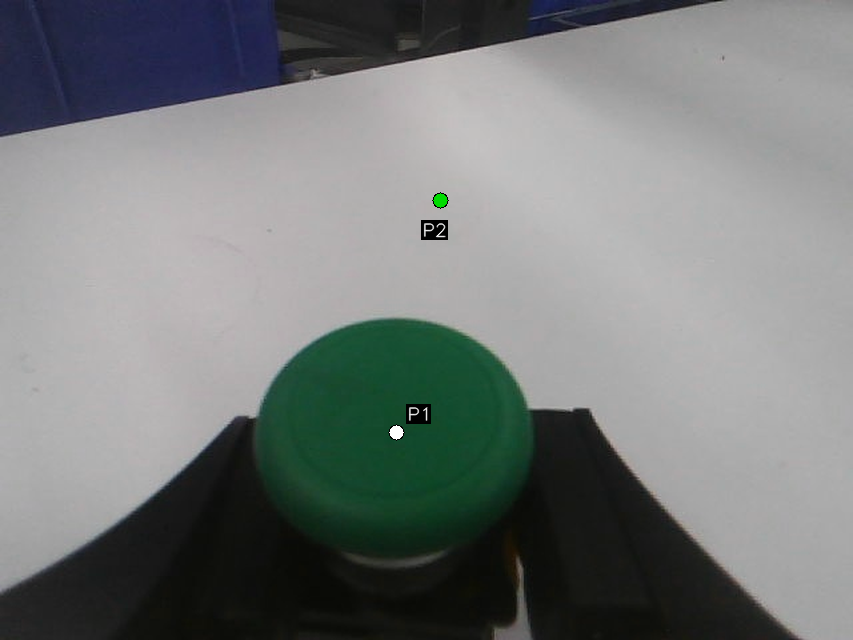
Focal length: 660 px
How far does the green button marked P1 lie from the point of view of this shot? 8.3 cm
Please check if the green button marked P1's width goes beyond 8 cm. no
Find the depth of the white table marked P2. 25.8 cm
